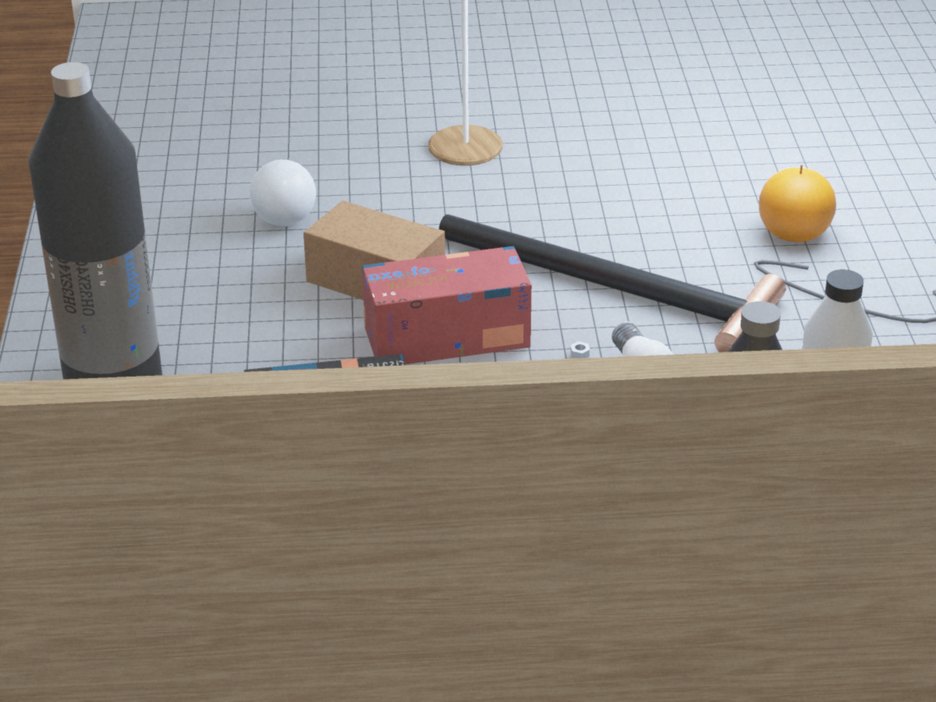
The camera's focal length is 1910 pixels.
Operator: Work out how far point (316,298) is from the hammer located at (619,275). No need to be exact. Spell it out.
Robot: One foot.
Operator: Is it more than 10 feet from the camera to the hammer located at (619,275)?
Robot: No.
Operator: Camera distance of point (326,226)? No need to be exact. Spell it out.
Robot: Six feet.
